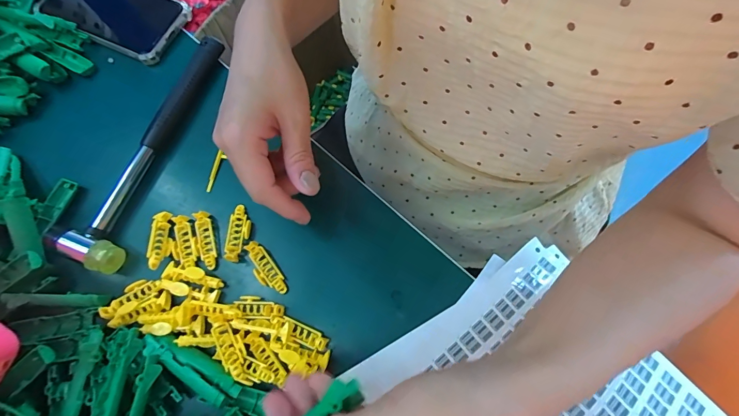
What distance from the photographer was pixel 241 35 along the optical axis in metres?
0.252

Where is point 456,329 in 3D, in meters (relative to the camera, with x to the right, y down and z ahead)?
(0.068, 0.096, 0.282)

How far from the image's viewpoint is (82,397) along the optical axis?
0.256 meters

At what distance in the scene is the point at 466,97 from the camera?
0.800 ft

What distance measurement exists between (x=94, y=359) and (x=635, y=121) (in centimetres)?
37.8

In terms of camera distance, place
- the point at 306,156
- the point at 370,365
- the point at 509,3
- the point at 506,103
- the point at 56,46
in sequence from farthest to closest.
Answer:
1. the point at 56,46
2. the point at 370,365
3. the point at 306,156
4. the point at 506,103
5. the point at 509,3

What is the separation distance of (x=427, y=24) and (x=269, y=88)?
10.7 cm

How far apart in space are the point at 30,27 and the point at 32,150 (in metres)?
0.142

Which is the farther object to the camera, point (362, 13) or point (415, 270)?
point (415, 270)

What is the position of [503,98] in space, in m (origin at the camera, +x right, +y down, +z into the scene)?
(0.081, -0.066, 0.217)

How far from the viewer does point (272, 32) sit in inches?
9.45

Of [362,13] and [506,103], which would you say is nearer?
[362,13]

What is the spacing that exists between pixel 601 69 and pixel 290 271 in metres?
0.257

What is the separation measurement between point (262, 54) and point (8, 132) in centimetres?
29.8

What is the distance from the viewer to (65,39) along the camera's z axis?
0.369 meters

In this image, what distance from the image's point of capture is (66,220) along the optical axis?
31.6cm

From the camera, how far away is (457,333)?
0.923 ft

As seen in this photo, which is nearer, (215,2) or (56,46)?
(56,46)

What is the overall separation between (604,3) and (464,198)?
23.0cm

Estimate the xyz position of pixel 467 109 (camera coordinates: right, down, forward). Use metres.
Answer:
(0.070, -0.070, 0.255)

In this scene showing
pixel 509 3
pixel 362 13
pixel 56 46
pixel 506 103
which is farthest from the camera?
pixel 56 46

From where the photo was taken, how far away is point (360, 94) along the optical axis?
1.409ft

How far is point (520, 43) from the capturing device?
17.2 centimetres
